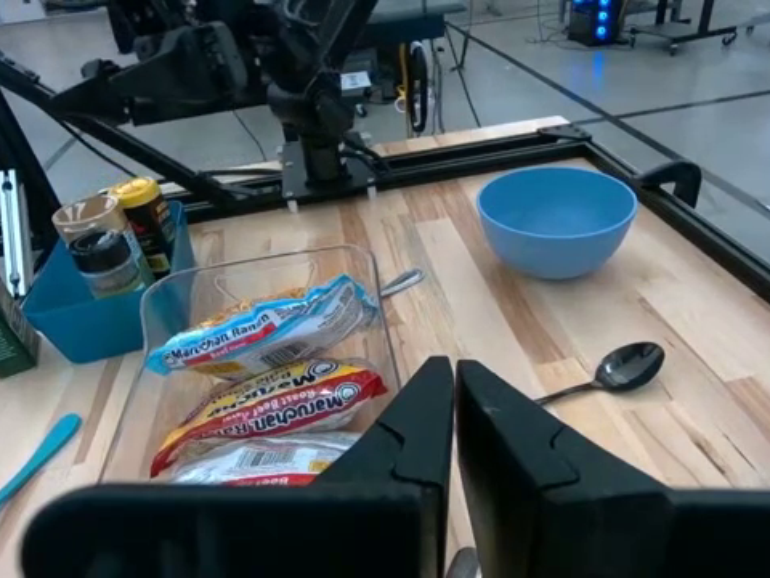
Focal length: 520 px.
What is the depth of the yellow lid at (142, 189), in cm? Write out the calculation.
True span ~ 3.9 cm
Edges: (118, 198), (157, 184)
Span in the image = sqrt((157 - 118)**2 + (198 - 184)**2) = 41 px
Depth = focal length * true span / span in the image = 520 * 3.9 / 41 = 49.5 cm
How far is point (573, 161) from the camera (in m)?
0.741
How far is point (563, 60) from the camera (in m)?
4.476
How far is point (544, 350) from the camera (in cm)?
44.1
